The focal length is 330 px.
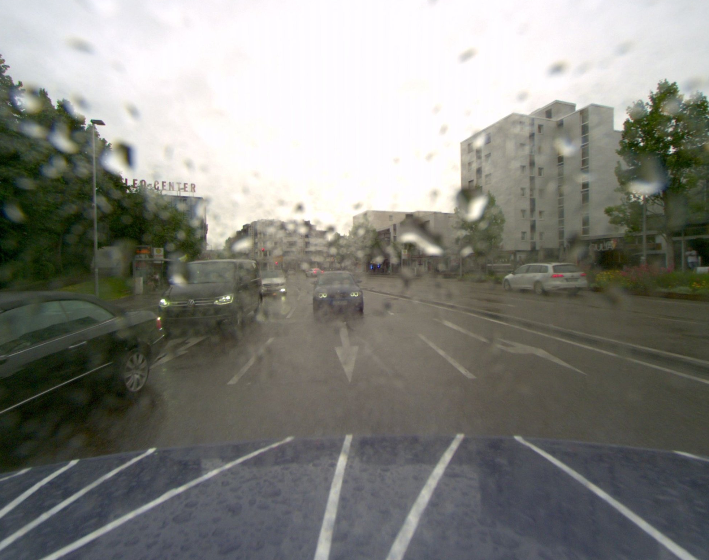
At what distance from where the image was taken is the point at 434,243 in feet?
160

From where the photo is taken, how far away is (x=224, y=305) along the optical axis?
26.4ft

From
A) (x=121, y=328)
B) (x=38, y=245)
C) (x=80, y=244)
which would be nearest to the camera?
(x=121, y=328)

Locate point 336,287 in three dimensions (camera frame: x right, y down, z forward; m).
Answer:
(-0.61, 0.26, 11.39)

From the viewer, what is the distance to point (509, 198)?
4139 cm

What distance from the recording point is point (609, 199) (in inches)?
1554

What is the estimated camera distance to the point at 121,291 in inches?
862

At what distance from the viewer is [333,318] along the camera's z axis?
10.8 meters

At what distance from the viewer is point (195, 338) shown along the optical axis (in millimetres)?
8097

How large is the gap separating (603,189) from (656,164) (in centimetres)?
2578

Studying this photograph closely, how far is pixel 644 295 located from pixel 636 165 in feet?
33.6

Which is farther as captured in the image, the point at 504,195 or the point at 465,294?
the point at 504,195

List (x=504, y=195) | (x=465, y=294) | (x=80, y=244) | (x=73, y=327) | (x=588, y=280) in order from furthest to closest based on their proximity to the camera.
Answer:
(x=504, y=195), (x=80, y=244), (x=465, y=294), (x=588, y=280), (x=73, y=327)

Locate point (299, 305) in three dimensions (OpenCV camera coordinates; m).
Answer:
(-2.41, 1.12, 14.59)

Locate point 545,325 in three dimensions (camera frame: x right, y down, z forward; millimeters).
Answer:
(4924, 1149, 8541)

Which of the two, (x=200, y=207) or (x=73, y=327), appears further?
(x=200, y=207)

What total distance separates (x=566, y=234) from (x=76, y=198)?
51343 millimetres

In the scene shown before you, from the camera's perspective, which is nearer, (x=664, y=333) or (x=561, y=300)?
(x=664, y=333)

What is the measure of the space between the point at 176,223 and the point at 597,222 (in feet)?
153

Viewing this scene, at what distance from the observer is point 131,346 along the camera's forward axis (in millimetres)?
4123

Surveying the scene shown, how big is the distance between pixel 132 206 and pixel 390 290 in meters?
28.6

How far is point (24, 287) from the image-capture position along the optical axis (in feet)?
62.8

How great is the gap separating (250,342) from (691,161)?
23935 millimetres
